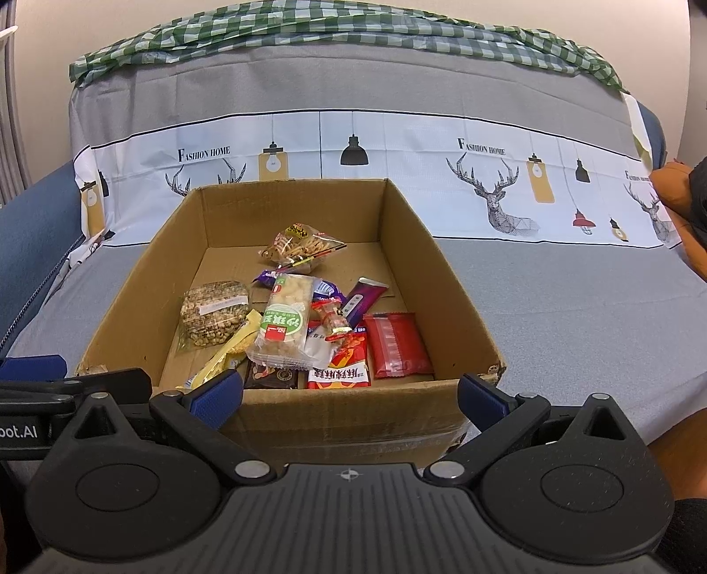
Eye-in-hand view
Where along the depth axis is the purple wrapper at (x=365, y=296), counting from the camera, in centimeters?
approx. 37.3 cm
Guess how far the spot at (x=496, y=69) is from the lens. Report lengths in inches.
approx. 24.1 in
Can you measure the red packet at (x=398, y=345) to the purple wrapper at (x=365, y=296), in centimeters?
approx. 8.0 cm
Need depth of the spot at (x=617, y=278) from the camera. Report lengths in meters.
approx. 0.489 m
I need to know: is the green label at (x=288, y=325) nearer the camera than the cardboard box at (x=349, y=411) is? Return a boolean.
false
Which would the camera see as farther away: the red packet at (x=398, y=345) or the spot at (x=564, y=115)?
the spot at (x=564, y=115)
